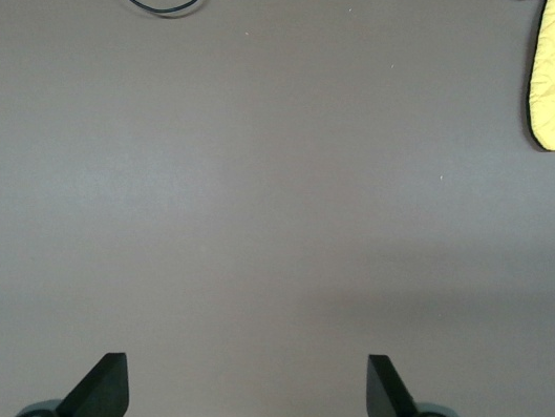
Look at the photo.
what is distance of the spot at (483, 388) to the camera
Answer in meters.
0.604
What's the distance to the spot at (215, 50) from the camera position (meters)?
0.605
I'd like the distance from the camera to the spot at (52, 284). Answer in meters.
0.595
